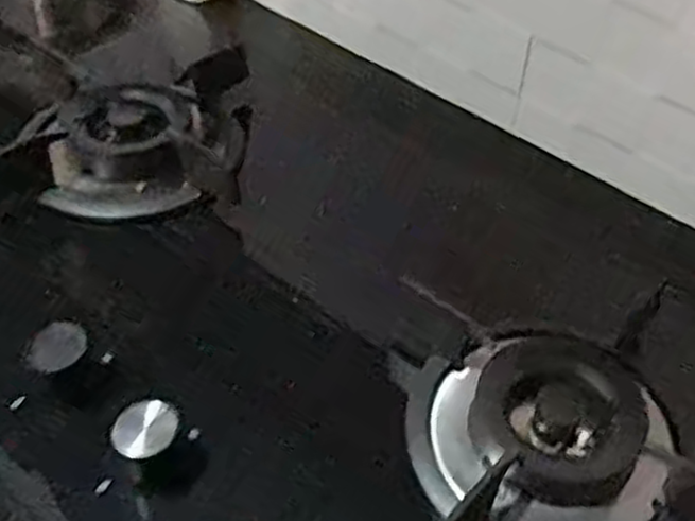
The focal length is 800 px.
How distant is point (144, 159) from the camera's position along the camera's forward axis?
27.58 inches

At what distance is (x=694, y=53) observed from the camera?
0.62 m

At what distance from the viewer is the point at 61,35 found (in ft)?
3.39

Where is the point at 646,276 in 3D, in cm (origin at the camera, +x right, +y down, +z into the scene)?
(25.0, 1.3, 65.1)

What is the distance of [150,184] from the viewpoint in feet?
2.28

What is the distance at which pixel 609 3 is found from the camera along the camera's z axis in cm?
64.5

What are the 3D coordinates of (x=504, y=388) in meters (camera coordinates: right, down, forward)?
(0.105, 0.084, 0.523)

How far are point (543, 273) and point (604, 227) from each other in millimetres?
74

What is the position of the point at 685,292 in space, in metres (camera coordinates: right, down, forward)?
(0.281, 0.026, 0.644)

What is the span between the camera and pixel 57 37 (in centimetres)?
103.2

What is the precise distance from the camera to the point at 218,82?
781 mm

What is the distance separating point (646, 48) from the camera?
647 mm

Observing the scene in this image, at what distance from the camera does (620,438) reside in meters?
0.49
